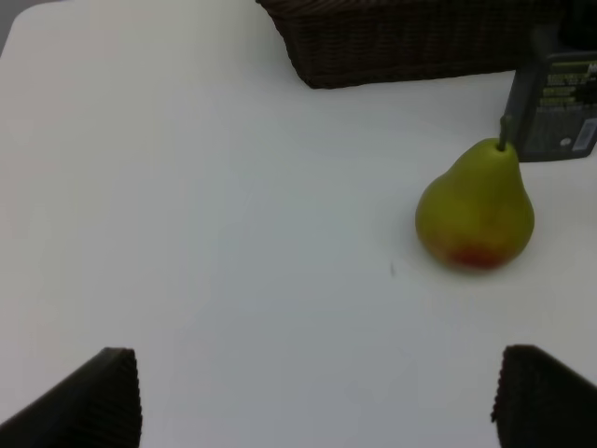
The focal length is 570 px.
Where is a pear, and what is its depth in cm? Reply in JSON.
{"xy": [476, 217], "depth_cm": 32.9}
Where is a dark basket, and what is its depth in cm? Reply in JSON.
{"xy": [342, 42], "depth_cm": 45.3}
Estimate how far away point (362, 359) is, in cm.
33.4
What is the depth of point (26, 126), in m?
0.467
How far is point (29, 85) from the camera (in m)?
0.501
